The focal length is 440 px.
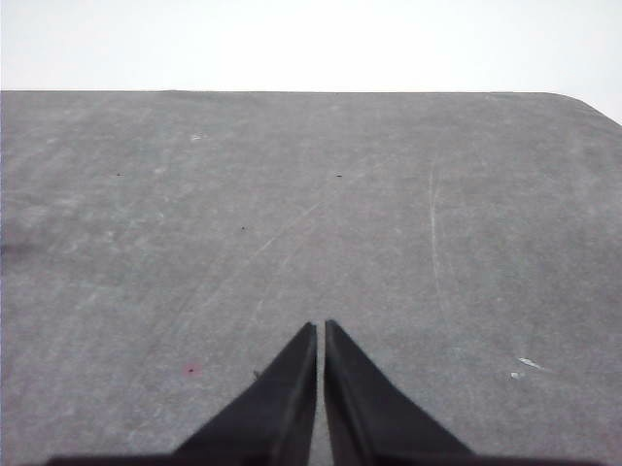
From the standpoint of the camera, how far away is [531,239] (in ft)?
1.176

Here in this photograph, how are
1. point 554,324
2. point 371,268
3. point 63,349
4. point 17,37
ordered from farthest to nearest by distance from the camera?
1. point 17,37
2. point 371,268
3. point 554,324
4. point 63,349

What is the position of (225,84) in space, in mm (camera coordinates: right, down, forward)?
(-144, -226, 678)

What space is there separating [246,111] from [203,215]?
0.273 meters

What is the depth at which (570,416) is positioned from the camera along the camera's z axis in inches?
8.96

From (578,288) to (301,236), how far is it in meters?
0.205

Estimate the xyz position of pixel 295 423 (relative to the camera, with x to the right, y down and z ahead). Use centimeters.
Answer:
(-0.4, 3.4, 7.8)

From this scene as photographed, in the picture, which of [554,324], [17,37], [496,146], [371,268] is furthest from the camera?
[17,37]

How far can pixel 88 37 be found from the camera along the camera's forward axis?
0.638 metres

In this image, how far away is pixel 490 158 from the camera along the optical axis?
1.599 feet

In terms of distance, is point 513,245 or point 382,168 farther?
point 382,168

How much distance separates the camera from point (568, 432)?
0.220m

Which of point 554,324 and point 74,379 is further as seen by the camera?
point 554,324

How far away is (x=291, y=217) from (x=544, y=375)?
22.3 centimetres

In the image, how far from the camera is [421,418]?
7.6cm

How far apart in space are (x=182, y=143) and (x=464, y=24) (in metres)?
0.434

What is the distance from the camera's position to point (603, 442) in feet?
0.706

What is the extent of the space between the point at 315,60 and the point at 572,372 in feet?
1.808

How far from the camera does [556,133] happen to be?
1.804 feet

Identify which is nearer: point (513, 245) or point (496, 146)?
point (513, 245)

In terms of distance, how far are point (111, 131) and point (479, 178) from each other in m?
0.433

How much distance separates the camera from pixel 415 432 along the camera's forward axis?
72 millimetres

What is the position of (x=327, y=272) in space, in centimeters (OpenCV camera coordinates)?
(0.6, 3.0, 32.2)
